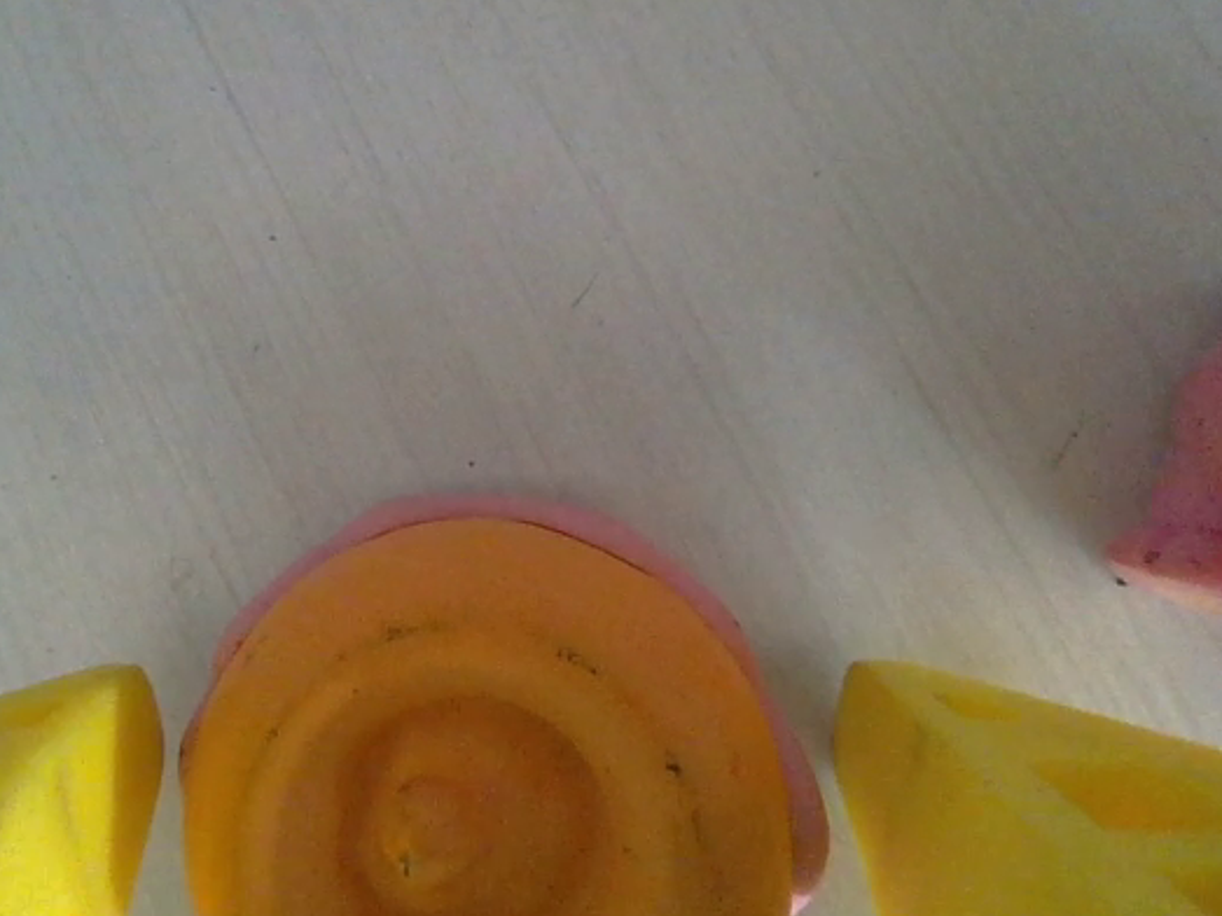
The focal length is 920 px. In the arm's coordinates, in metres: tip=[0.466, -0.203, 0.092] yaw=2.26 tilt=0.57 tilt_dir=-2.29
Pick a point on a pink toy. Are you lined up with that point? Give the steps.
Pink toy: at (1171, 557)
Going straight down, the gripper lands at: (495, 712)
Gap right in the image ≈ 0.062 m
Gap up in the image ≈ 0.015 m
Image right, in the arm's axes = (cos(yaw), sin(yaw)) = (cos(2.26), sin(2.26)) = (-0.636, 0.772)
Image up, in the arm's axes = (-sin(yaw), cos(yaw)) = (-0.772, -0.636)
Move = gap right × image right + gap up × image up = 0.062 × (-0.636, 0.772) + 0.015 × (-0.772, -0.636) = (-0.051, 0.038) m
New position = tip + move = (0.466, -0.203) + (-0.051, 0.038) = (0.415, -0.165) m
Distance to move = √((-0.051)² + 0.038²) = 0.064 m
Lined up (within 0.02 m)? 0.064 ≥ 0.02, so no
